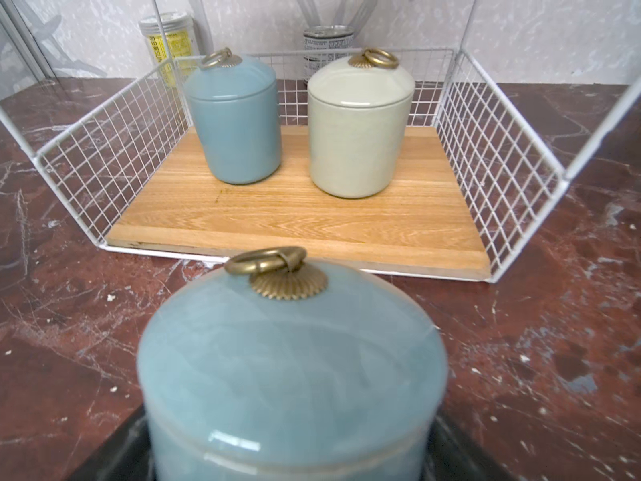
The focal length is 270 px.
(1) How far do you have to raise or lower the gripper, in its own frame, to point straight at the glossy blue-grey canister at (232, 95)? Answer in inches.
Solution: 3.5 in up
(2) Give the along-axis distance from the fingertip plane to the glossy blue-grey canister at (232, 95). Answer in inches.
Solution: 6.3 in
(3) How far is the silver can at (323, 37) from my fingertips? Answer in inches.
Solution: 17.0 in
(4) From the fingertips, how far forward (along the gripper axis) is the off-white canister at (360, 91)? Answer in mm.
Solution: 137 mm
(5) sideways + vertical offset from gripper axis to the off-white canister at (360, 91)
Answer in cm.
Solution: 4.7 cm right, 9.2 cm up
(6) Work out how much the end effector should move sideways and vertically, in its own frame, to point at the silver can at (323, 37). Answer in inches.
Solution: 1.9 in right, 6.3 in up
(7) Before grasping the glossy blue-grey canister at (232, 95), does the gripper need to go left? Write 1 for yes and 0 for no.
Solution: 1
